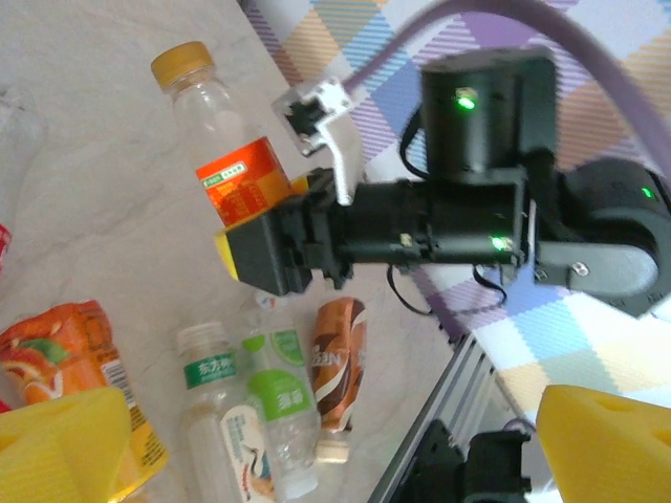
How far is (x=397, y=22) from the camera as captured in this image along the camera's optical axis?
0.621 meters

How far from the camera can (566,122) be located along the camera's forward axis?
549 mm

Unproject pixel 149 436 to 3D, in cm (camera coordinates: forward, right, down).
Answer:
(26.9, -11.9, 12.1)

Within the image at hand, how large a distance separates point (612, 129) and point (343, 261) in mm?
469

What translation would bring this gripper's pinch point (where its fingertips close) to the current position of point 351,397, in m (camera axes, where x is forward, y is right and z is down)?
(0.325, 0.022, 0.112)

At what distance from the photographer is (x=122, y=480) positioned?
0.793ft

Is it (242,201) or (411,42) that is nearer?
(242,201)

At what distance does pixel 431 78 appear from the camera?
21.1 cm

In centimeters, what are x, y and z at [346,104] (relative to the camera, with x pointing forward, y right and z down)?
(23.3, 1.0, -8.4)

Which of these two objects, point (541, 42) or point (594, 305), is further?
point (594, 305)

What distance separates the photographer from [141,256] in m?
0.375

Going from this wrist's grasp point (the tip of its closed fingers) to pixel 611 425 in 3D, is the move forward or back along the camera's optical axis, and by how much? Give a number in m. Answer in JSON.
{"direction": "back", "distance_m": 0.022}

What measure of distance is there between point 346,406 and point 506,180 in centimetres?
28.0

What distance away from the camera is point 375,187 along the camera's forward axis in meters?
0.271

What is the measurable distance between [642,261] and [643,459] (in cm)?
17.2

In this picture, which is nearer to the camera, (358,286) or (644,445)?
(644,445)

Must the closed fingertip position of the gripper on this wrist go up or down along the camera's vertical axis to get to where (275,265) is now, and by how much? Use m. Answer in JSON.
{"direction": "up", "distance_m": 0.027}

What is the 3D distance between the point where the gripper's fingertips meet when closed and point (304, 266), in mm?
177

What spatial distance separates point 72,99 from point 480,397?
26.65 inches

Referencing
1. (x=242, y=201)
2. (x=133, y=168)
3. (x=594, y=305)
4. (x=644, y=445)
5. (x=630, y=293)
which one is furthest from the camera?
(x=594, y=305)

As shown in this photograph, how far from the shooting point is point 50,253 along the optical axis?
0.325m

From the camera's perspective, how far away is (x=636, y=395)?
625 mm

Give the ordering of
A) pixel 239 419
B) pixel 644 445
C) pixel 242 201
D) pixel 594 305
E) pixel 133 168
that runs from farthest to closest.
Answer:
pixel 594 305 > pixel 133 168 > pixel 239 419 > pixel 242 201 > pixel 644 445

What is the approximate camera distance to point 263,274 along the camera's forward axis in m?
0.269

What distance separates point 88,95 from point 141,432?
1.086ft

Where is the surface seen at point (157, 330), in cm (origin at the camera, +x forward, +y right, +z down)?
(35.7, -15.0, 6.8)
